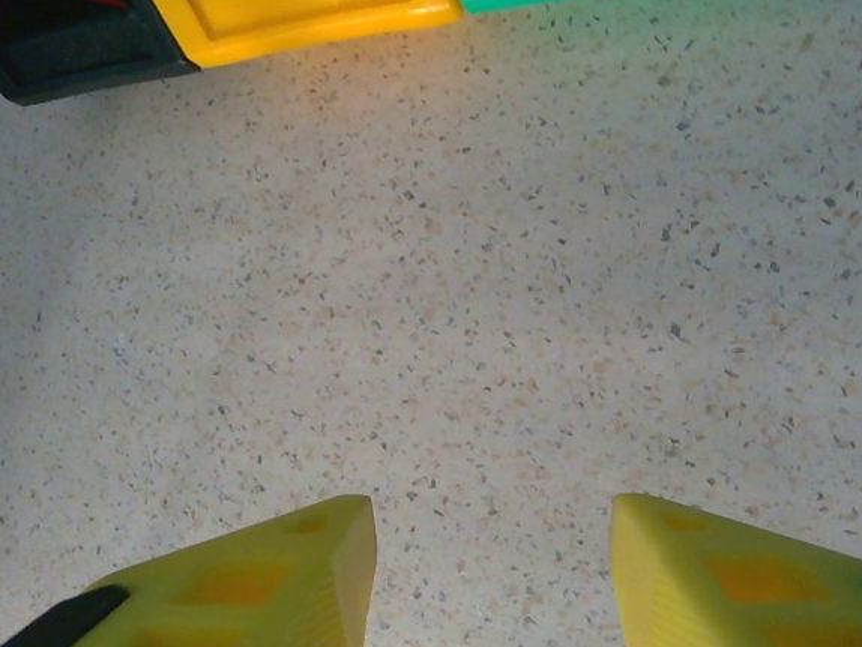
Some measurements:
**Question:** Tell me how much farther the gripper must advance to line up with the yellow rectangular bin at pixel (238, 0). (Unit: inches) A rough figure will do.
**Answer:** 7

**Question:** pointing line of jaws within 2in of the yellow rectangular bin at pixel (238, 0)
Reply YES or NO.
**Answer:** NO

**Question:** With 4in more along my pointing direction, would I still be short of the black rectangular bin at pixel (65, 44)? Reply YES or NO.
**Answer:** YES

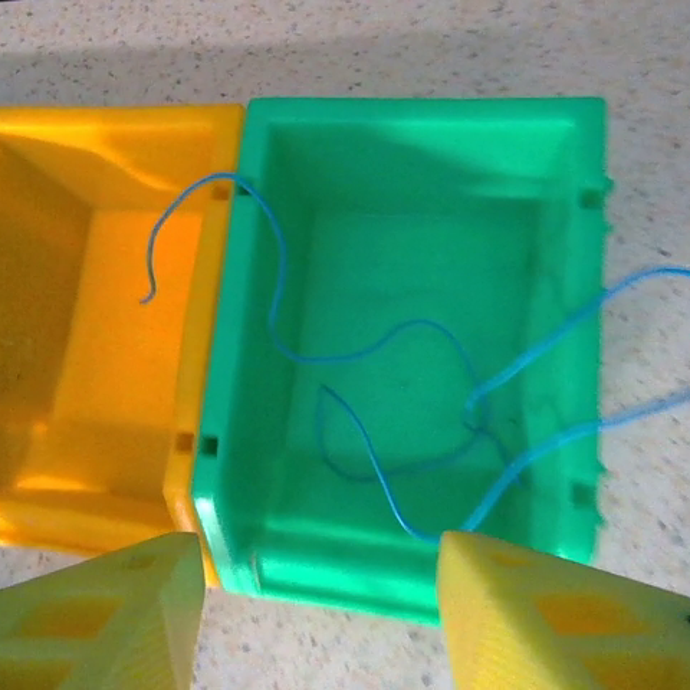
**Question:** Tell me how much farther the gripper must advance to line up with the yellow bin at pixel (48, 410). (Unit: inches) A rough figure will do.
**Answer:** 6

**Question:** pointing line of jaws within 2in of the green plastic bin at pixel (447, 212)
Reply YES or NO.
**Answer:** NO

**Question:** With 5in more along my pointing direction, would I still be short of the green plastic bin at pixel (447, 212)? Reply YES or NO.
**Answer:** YES

